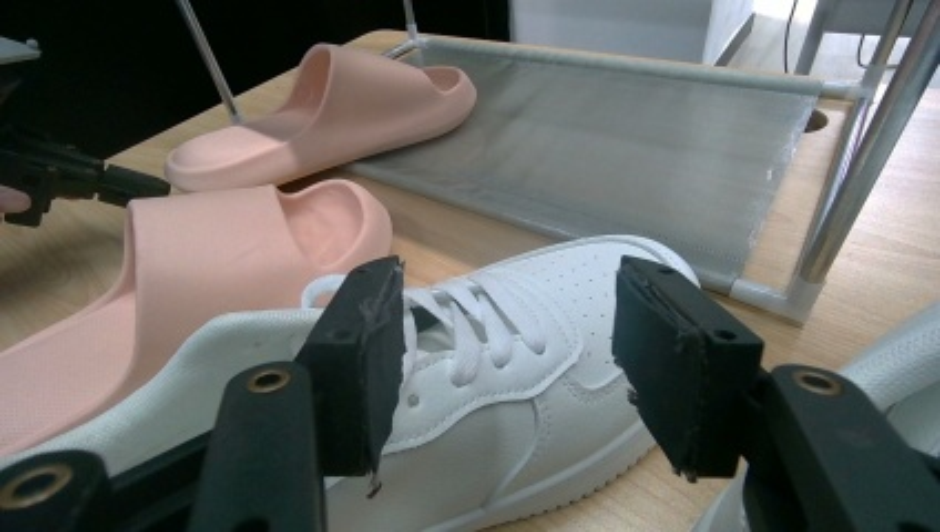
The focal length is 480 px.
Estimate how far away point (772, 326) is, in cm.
23.6
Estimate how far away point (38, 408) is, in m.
0.224
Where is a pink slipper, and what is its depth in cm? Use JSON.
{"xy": [371, 105], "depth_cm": 38.1}
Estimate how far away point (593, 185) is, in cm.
33.8
